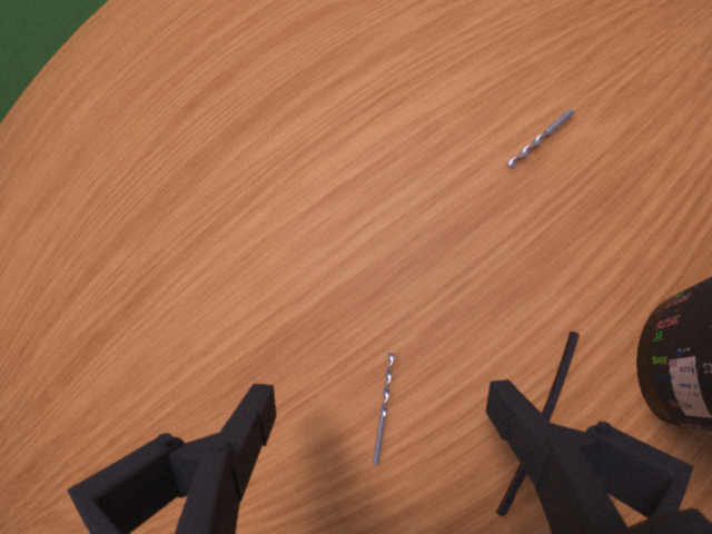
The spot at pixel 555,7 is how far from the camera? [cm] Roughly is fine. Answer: About 19 centimetres.
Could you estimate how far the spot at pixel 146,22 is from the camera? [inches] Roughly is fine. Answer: The depth is 14 inches.
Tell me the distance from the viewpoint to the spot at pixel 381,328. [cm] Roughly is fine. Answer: The spot at pixel 381,328 sits about 16 centimetres away.
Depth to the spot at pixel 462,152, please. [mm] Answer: Roughly 176 millimetres.
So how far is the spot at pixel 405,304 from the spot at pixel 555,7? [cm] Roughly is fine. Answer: That's roughly 24 centimetres.
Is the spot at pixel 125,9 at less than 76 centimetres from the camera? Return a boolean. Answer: True
